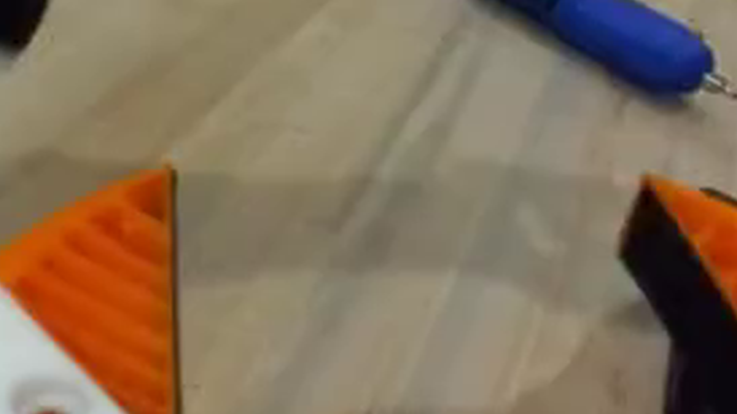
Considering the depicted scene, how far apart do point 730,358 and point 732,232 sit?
2.2 centimetres

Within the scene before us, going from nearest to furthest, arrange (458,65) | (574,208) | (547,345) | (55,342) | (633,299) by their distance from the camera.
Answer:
1. (55,342)
2. (547,345)
3. (633,299)
4. (574,208)
5. (458,65)

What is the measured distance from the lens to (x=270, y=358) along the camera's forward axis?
385mm

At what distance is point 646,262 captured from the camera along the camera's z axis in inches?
7.41

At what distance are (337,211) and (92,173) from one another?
11.9 centimetres

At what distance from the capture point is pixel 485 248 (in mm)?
495

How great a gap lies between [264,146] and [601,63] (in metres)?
0.296

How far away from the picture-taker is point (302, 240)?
1.470ft

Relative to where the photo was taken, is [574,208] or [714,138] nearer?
[574,208]

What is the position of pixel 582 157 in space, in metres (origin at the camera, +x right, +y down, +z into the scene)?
(0.119, -0.029, 0.597)

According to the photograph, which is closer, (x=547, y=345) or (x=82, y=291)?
(x=82, y=291)

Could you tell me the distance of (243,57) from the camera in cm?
55.4

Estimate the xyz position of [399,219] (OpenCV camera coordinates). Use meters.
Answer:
(0.014, 0.006, 0.487)

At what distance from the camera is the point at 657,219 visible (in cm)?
18.6

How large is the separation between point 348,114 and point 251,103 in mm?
56

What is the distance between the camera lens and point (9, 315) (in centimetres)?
15.3

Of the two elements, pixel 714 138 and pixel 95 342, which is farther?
pixel 714 138

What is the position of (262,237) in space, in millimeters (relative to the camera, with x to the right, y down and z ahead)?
(-48, 14, 439)

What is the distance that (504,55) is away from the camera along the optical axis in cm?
66.9

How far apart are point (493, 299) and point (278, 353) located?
119 millimetres

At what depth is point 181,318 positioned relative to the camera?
383mm

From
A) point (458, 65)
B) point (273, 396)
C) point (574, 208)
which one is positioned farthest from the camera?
point (458, 65)

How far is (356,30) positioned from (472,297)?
23.1 cm
